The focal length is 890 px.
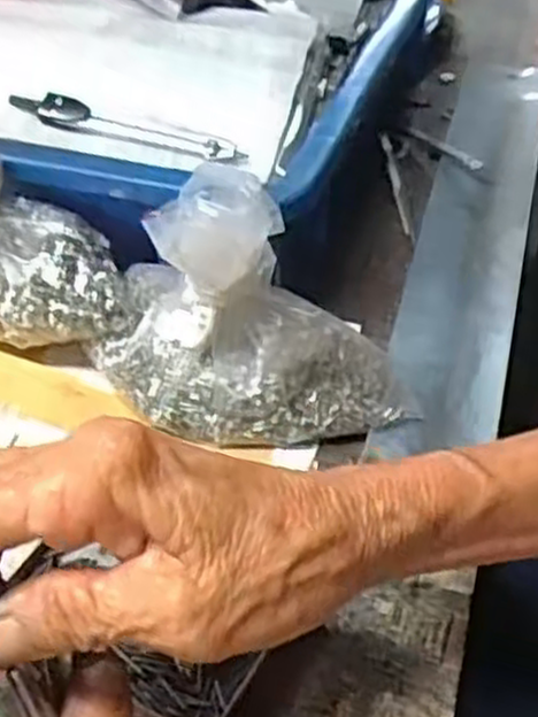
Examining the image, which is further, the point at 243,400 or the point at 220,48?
the point at 220,48

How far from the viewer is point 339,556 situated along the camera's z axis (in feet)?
0.728

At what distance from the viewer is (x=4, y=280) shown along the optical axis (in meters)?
0.397

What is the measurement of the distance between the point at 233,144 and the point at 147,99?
5.0cm

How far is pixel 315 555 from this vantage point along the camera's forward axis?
21.8 cm

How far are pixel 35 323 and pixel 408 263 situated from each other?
18.7 cm

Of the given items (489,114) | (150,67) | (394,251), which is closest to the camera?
(150,67)

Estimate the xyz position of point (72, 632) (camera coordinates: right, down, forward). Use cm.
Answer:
(-4.7, 6.6, 21.3)

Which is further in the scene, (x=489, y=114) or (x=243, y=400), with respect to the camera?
(x=489, y=114)

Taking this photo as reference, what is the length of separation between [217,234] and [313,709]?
0.164 metres

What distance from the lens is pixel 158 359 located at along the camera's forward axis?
1.243ft

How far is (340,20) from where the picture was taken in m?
0.492

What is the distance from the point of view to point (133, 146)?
0.403m

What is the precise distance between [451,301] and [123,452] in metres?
0.254

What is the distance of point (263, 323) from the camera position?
1.158 feet

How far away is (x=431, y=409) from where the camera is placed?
1.228 ft

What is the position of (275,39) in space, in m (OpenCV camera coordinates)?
(0.003, -0.149, 0.417)

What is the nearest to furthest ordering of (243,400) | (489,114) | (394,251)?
1. (243,400)
2. (394,251)
3. (489,114)

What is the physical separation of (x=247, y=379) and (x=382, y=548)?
14.2 centimetres

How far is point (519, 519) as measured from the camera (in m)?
0.256

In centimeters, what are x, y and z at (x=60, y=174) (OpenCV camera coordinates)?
(-9.4, -8.3, 39.8)

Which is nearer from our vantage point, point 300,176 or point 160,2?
point 300,176

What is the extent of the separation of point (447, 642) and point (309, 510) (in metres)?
0.118
